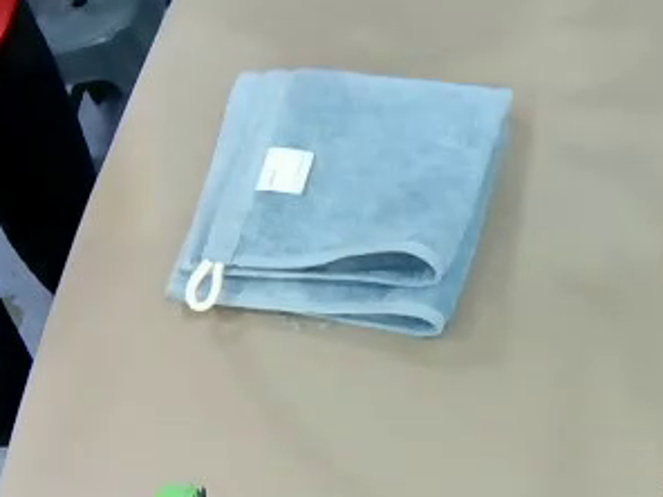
Q: please estimate depth for point (162, 88)
A: about 60.8 cm
Q: please estimate depth for point (635, 119)
A: about 50.9 cm
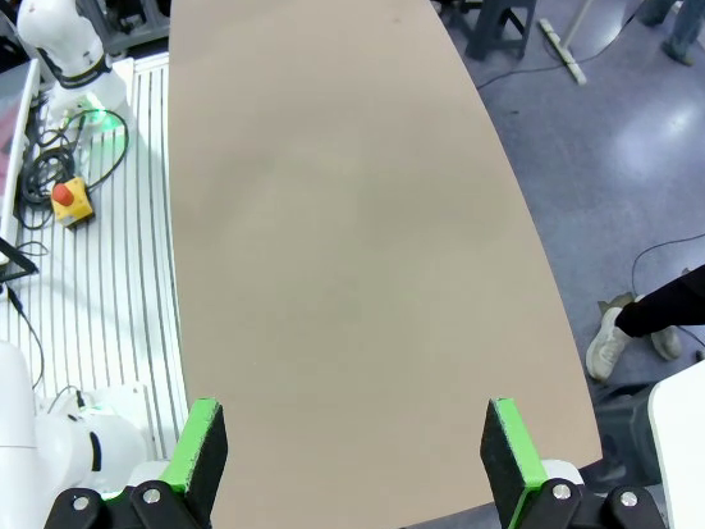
Q: please estimate depth for point (525, 31)
A: about 202.9 cm
Q: please estimate depth for point (255, 360)
A: about 64.9 cm
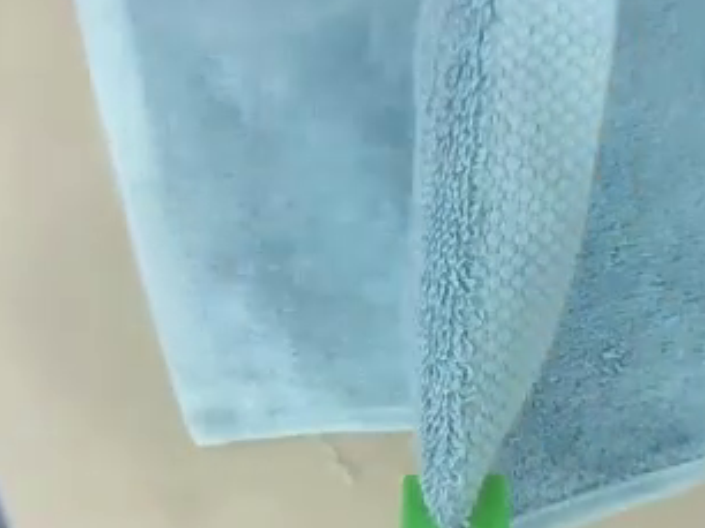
Q: please estimate depth for point (577, 400)
A: about 20.4 cm
Q: please estimate depth for point (42, 310)
A: about 30.6 cm
